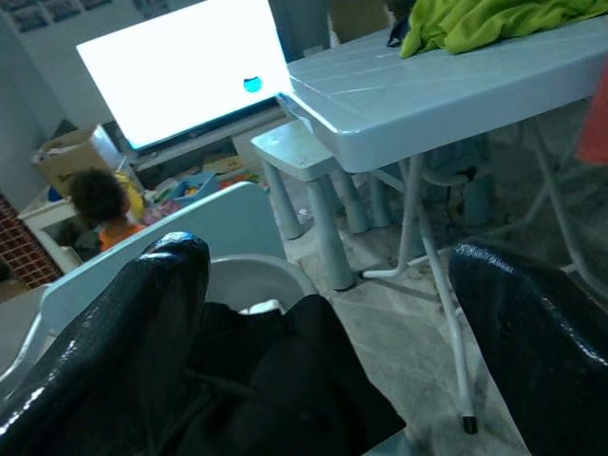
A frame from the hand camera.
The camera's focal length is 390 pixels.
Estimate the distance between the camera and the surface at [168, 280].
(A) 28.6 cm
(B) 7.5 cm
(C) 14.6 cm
(B)
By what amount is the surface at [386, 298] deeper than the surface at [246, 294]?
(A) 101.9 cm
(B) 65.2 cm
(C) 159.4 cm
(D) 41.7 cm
(B)
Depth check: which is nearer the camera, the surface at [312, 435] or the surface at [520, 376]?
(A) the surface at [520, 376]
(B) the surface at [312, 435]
(A)
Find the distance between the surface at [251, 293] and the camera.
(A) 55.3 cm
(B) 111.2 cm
(A)
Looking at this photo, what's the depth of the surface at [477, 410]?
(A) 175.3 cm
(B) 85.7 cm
(B)
